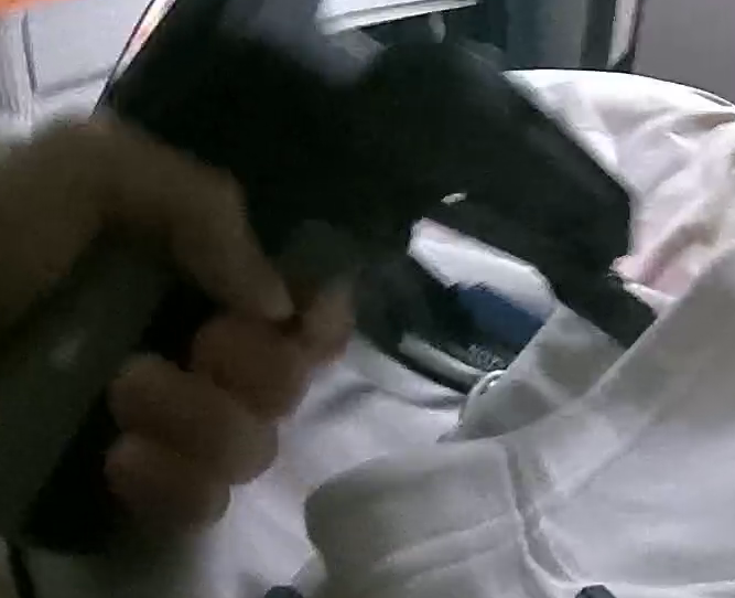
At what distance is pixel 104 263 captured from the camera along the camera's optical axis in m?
0.163

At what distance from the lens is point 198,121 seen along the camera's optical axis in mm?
154

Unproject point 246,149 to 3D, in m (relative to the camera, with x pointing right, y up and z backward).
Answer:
(-0.024, 0.030, -0.160)

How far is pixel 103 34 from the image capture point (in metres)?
1.195

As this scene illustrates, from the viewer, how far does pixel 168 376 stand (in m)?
0.168

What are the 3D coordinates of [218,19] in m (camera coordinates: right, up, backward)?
(-0.027, 0.050, -0.140)

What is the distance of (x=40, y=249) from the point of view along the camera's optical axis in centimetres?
15.7

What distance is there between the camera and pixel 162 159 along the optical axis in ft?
0.512

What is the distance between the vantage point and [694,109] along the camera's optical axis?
58.0 centimetres

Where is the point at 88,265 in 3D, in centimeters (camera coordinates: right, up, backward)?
(-5.7, 0.8, -16.2)

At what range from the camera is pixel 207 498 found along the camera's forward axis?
0.172 m

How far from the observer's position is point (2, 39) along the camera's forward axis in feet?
3.565
